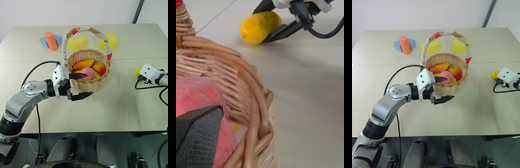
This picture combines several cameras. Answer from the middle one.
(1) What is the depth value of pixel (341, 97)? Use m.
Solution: 0.300 m
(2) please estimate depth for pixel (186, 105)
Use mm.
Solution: 142 mm
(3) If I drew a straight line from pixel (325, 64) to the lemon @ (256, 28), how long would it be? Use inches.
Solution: 4.7 in
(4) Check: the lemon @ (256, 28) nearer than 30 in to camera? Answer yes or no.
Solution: yes
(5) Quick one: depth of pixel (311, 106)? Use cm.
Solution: 29.1 cm
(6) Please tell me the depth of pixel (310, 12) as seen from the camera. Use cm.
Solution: 36.8 cm
